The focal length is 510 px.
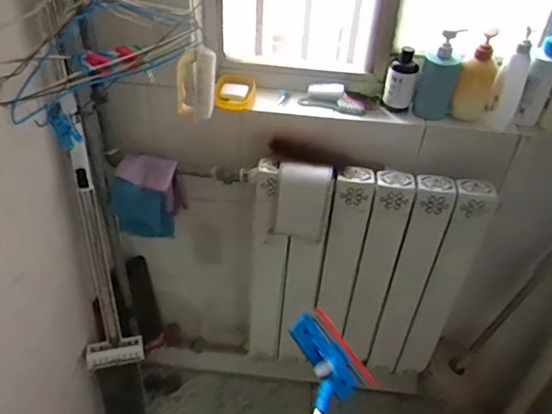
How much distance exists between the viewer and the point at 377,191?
113.6 cm

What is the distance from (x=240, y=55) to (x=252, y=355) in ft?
2.819

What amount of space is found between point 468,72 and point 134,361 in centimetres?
106.4

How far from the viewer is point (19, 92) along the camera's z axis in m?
0.768

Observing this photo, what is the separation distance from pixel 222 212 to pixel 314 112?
325mm

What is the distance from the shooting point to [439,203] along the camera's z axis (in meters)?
1.141

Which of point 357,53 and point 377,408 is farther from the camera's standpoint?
point 377,408

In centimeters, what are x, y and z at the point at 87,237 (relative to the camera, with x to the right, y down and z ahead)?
(-41.5, 6.7, 113.2)

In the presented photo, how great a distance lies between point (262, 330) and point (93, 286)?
495 millimetres

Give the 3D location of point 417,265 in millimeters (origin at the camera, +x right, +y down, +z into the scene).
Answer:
(358, 147, 1293)

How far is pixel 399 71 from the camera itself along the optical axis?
1.125 m

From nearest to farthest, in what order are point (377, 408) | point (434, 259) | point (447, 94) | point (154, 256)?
point (447, 94)
point (434, 259)
point (154, 256)
point (377, 408)

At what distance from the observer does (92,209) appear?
1119 millimetres

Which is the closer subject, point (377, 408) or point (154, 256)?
point (154, 256)

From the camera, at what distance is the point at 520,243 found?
4.165ft

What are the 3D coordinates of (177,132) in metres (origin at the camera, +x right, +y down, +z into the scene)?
(-0.215, -0.162, 1.122)

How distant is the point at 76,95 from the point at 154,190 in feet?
0.818

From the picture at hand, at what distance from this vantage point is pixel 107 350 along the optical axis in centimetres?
129.2

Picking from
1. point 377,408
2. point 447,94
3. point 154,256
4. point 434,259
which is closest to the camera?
point 447,94

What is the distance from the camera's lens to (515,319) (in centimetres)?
143.7

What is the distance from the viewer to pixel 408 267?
1303 millimetres

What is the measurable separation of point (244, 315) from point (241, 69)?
68.2 cm
